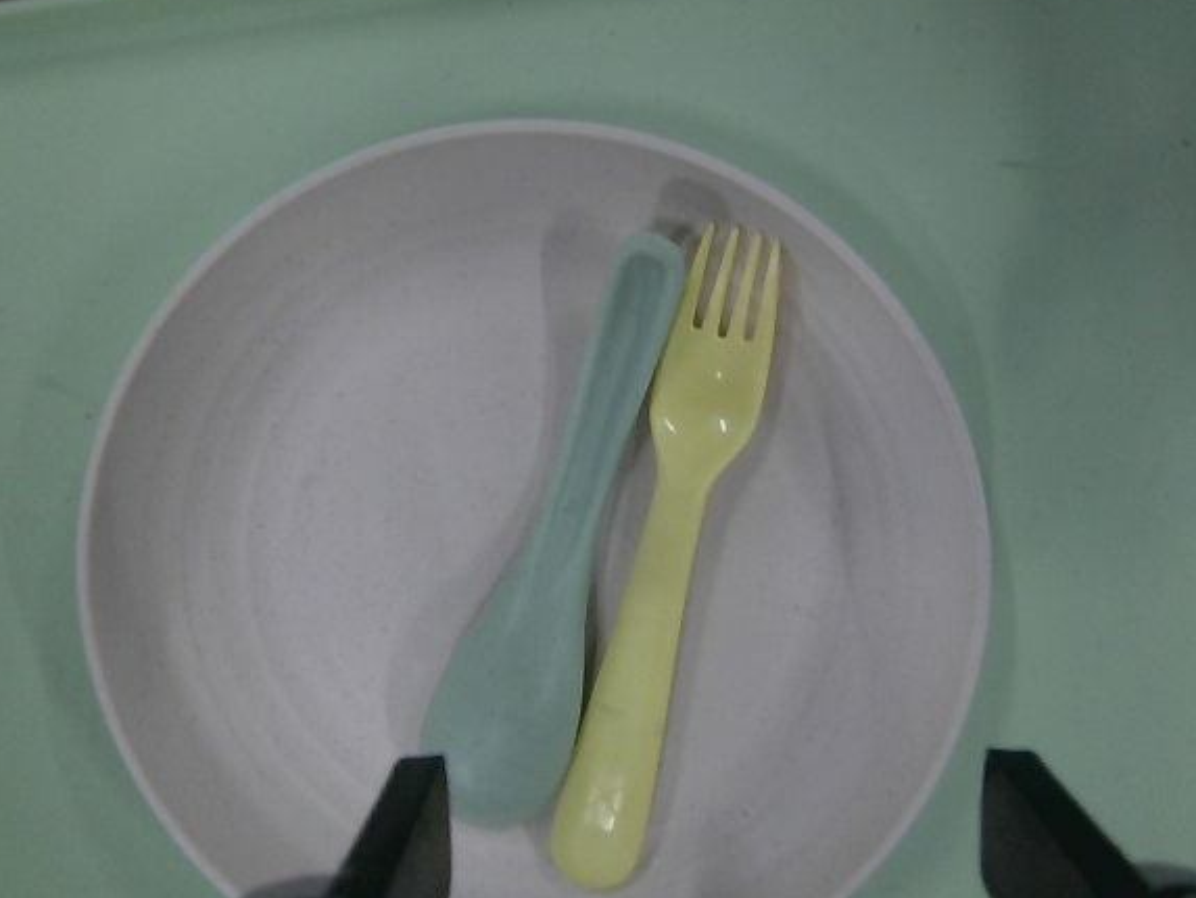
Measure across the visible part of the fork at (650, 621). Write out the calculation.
Actual span ≈ 15.2 cm
Opposite edges: (584, 886), (740, 264)
Span in pixels = sqrt((740 - 584)^2 + (886 - 264)^2) = 641 px
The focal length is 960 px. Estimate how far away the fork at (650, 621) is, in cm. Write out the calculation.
Depth = focal length * actual span / span in pixels = 960 * 15.2 / 641 = 22.8 cm
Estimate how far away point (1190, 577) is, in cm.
23.7
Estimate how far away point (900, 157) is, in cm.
22.6
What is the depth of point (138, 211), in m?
0.223
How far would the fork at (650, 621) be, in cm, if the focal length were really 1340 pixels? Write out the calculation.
Depth = focal length * actual span / span in pixels = 1340 * 15.2 / 641 = 31.8 cm
